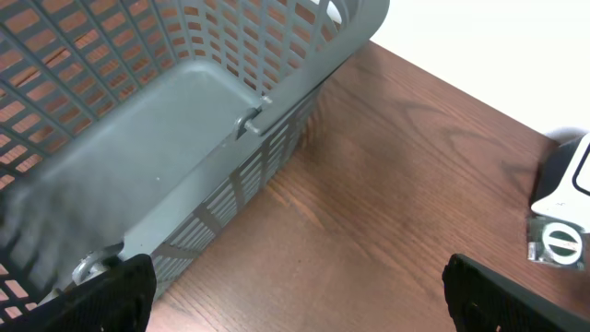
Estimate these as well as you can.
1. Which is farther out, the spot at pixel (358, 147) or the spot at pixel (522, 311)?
The spot at pixel (358, 147)
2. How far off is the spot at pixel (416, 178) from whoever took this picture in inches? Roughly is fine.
18 inches
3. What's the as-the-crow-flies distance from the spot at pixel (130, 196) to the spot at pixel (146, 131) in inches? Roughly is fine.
4 inches
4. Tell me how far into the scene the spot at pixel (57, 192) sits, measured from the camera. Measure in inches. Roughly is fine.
15 inches
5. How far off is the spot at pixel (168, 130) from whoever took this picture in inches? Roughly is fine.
17 inches
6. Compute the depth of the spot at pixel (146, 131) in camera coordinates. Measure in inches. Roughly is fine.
17 inches
